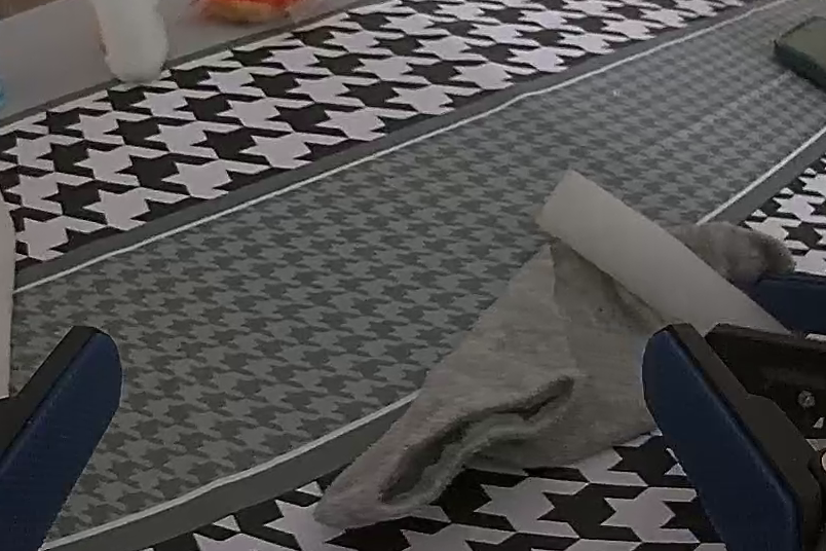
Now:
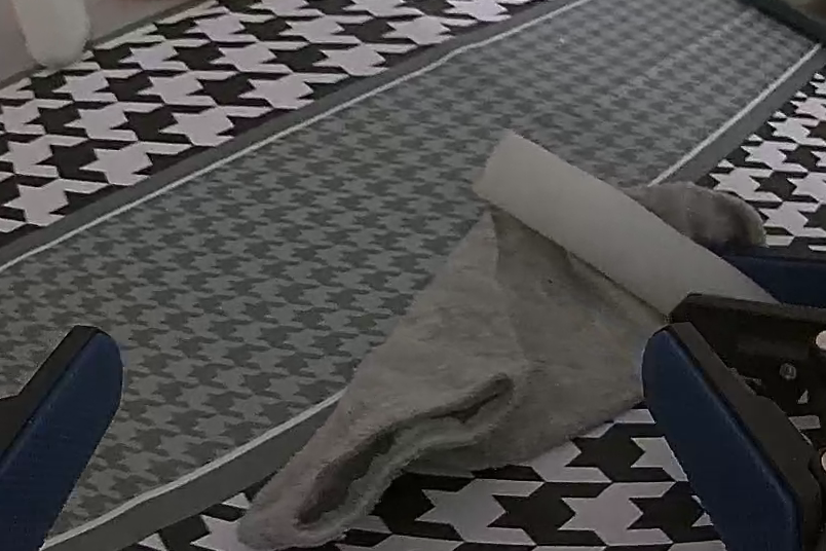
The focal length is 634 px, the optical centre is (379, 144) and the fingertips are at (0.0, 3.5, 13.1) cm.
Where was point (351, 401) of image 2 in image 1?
[427, 398]
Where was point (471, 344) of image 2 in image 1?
[531, 356]
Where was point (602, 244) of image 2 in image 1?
[647, 277]
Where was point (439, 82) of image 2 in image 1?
[502, 125]
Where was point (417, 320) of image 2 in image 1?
[484, 333]
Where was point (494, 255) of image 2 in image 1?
[552, 282]
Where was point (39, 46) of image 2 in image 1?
[119, 61]
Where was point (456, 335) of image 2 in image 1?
[518, 348]
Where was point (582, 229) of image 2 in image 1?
[630, 263]
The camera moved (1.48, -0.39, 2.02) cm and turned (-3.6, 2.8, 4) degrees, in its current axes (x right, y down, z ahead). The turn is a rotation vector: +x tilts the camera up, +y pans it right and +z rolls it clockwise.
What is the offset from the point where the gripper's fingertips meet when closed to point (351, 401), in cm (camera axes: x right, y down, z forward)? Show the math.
Match in image 1: (427, 398)
Lens distortion: too large to triangulate
Depth by eye ≈ 13.2 cm
Right of the camera ≈ -0.6 cm
Down from the camera ≈ 5.7 cm
From the fingertips = (right, down, depth) - fingertips = (-0.6, 5.7, 13.2) - (0.0, 3.5, 13.1) = (-0.6, 2.2, 0.1) cm
Would closing now pinch that exact spot? no
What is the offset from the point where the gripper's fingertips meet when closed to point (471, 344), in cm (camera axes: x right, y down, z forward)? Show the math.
Match in image 1: (531, 356)
Lens distortion: too large to triangulate
Depth by eye ≈ 14.8 cm
Right of the camera ≈ 2.2 cm
Down from the camera ≈ 4.9 cm
From the fingertips = (right, down, depth) - fingertips = (2.2, 4.9, 14.8) - (0.0, 3.5, 13.1) = (2.2, 1.4, 1.7) cm
Would closing now pinch that exact spot? maybe
